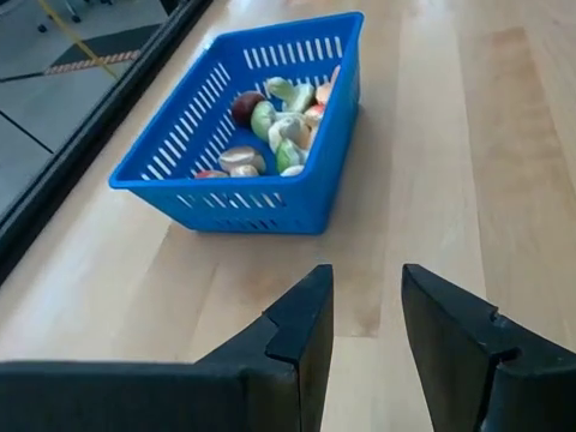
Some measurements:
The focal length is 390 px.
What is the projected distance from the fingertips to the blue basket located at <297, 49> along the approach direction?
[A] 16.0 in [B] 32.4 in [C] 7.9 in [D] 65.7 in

C

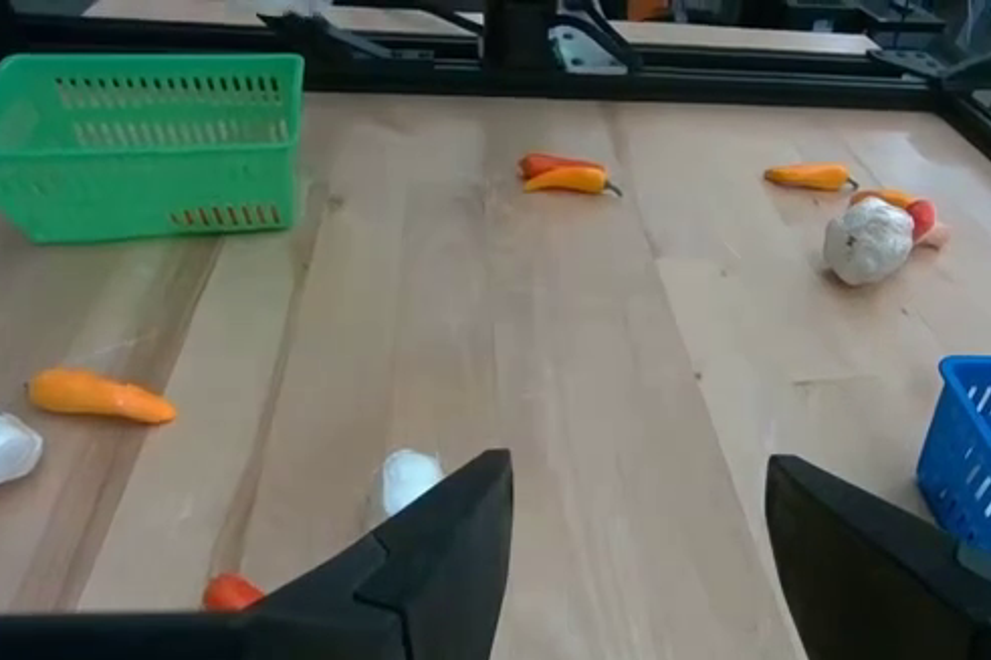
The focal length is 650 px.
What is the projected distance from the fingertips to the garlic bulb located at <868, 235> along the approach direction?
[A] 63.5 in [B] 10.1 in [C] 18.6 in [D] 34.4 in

B

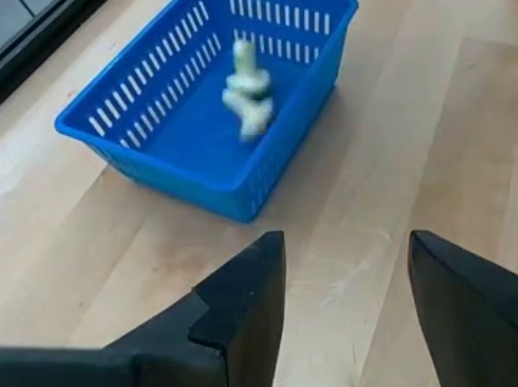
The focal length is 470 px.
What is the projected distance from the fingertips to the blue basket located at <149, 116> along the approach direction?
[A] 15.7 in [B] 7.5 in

B

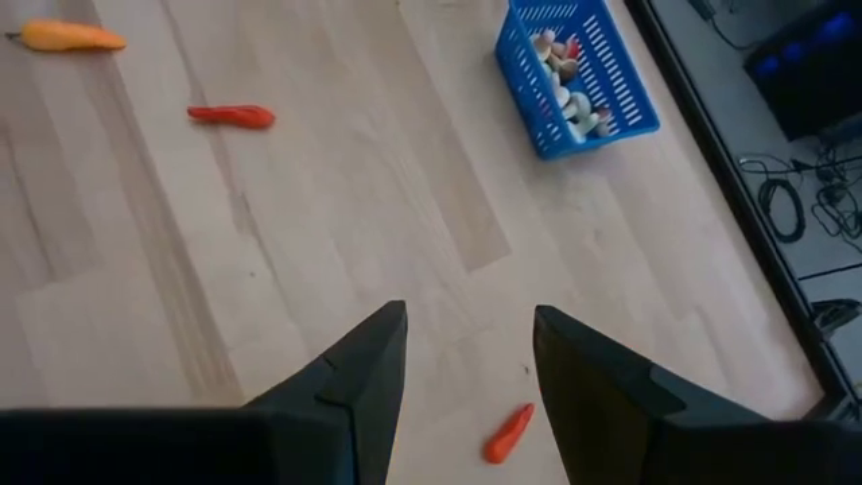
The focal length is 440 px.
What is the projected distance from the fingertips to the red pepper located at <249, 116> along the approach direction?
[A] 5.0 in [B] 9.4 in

B

